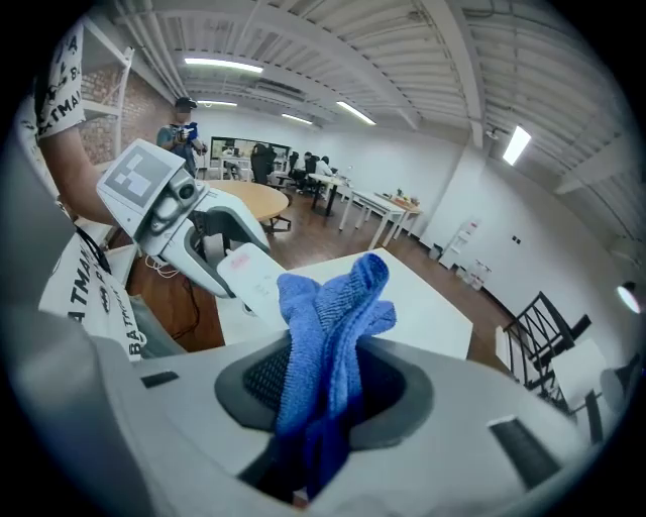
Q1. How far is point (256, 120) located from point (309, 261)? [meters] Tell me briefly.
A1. Point (256, 120) and point (309, 261) are 5.99 m apart.

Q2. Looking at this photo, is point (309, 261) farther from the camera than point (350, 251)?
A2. no

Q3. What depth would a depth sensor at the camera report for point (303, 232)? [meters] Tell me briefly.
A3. The z-distance from the camera to point (303, 232) is 2.50 m.

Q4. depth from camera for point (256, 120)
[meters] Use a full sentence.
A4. From the look of it, point (256, 120) is 4.22 m from the camera.

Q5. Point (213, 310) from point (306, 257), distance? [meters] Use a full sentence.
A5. The actual distance between point (213, 310) and point (306, 257) is close to 1.23 m.

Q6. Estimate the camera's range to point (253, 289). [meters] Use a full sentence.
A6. Seen from the camera, point (253, 289) lies at a depth of 0.15 m.

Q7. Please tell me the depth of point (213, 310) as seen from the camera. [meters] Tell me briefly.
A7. The distance between the lens and point (213, 310) is 1.08 m.

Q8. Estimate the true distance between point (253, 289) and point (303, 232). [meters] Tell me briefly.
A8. The distance of point (253, 289) from point (303, 232) is about 2.41 m.

